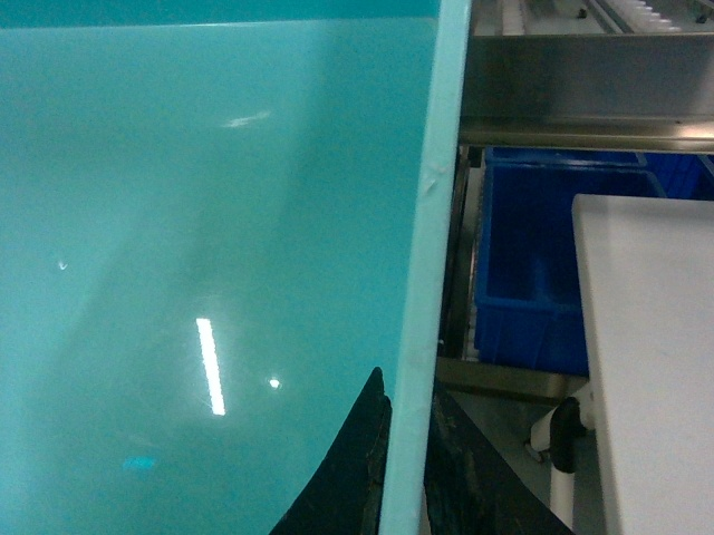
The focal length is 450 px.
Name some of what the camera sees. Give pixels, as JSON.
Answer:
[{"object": "steel rail", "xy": [580, 78]}]

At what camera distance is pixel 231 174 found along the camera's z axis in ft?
0.556

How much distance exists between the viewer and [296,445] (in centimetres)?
14.4

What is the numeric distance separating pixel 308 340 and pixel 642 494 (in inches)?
10.73

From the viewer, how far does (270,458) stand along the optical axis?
0.144 meters

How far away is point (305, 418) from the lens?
14.5 centimetres

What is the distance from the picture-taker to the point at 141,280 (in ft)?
0.550

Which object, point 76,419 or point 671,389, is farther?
point 671,389

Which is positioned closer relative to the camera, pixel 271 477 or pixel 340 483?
pixel 340 483

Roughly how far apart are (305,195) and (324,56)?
0.173 feet

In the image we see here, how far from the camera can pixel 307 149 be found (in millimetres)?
165

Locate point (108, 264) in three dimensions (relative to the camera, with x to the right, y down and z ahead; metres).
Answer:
(-0.098, -0.004, 0.171)

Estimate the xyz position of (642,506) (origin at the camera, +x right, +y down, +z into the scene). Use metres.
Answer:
(0.175, 0.148, 0.291)

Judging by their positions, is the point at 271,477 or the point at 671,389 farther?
the point at 671,389

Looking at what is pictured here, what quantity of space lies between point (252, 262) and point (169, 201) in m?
0.043

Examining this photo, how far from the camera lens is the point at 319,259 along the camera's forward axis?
157 mm

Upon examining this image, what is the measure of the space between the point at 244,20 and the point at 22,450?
0.575 ft

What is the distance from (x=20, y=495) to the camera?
15.3cm
